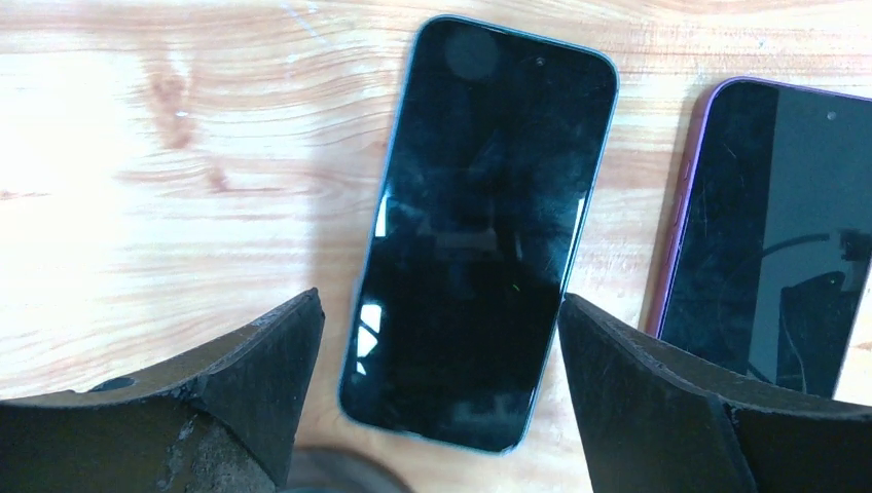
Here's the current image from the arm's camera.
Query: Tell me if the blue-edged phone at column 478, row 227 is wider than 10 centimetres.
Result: no
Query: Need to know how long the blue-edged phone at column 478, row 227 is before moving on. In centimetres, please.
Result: 14.7 centimetres
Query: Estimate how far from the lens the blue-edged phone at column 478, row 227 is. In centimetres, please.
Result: 15.5 centimetres
